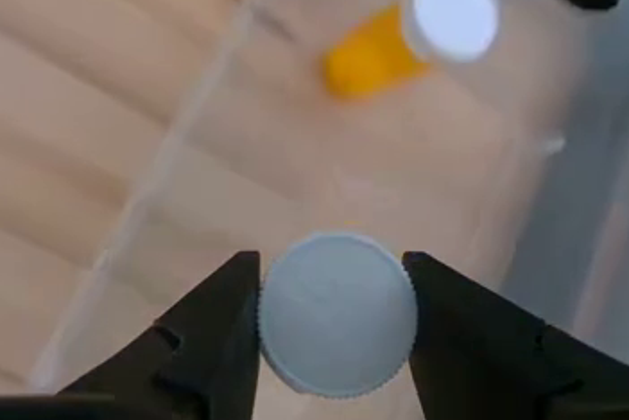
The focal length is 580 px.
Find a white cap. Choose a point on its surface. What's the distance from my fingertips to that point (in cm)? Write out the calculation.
Where the fingertips would meet: pixel (342, 273), depth: about 10.9 cm
White cap: pixel (336, 298), depth: about 9.0 cm
Ahead = object depth - fingertip depth = 9.0 - 10.9 = -1.9 cm
Right of the fingertips: about -0.3 cm
Down from the fingertips: about 0.1 cm
Total distance = sqrt(ahead^2 + right^2 + down^2) = sqrt((-1.9)^2 + (-0.3)^2 + 0.1^2) = 1.9 cm
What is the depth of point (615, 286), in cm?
21.4
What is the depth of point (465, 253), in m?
0.23
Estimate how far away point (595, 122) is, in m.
0.26
